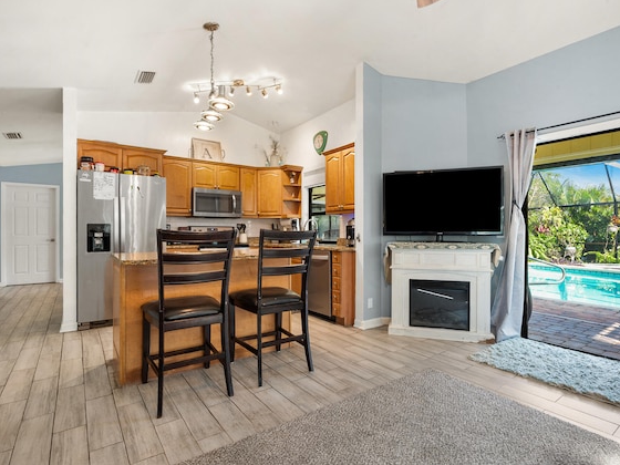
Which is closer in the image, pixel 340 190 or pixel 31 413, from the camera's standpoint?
pixel 31 413

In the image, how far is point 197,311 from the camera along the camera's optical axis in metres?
2.23

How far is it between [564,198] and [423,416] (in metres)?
2.79

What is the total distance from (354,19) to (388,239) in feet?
7.85

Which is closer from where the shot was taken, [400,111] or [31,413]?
[31,413]

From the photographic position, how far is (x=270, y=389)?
8.04ft

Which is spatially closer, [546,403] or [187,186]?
[546,403]

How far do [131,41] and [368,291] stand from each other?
11.7 feet

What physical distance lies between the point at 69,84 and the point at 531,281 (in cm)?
560

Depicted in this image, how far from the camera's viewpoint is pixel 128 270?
2528 millimetres

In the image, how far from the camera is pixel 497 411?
2.15 m

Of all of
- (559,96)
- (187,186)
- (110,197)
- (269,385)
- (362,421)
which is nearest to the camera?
(362,421)

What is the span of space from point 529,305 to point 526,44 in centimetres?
261

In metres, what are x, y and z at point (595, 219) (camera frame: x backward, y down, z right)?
(-3.31, -0.12, 2.71)

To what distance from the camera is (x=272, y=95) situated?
17.2ft

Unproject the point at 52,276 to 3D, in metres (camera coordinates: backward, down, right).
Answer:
(-7.57, 0.96, -5.66)

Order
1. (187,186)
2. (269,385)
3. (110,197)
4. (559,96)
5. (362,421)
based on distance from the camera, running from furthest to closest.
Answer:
(187,186) > (110,197) > (559,96) > (269,385) > (362,421)

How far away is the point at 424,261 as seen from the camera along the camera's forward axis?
3713 millimetres

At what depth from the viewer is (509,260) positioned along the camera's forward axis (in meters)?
3.57

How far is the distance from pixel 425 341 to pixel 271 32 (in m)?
3.55

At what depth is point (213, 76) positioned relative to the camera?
4.52m

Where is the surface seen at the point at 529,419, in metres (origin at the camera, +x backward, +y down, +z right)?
(-2.07, 1.11, 1.31)

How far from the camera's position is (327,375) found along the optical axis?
268cm
